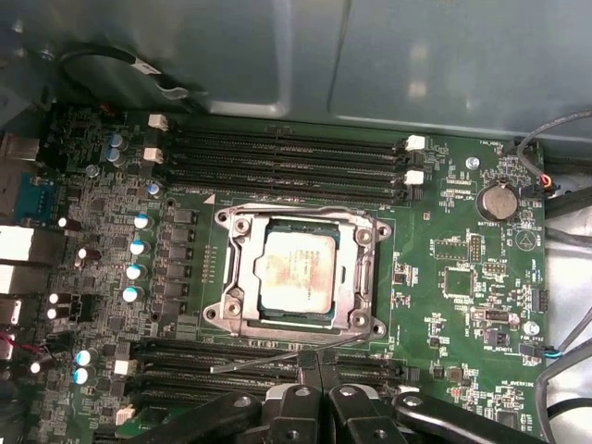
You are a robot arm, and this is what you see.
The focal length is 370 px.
Q: Could you tell me how far apart pixel (524, 73) and the thin silver locking lever at (283, 356) really are? Answer in cm.
A: 18.1
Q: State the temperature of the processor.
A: I can't tell from the photo.
Q: Depth reading at the spot at (353, 278)? Answer in cm.
A: 20.4
Q: Compute the norm of the vector from pixel (444, 32) to the green motherboard at (462, 278). Answer in cm.
A: 13.3
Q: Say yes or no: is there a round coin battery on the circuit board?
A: Yes, there is a round coin battery on the right side of the board.
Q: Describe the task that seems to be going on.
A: A robot gripper seems to be working on the processor socket of a computer motherboard.
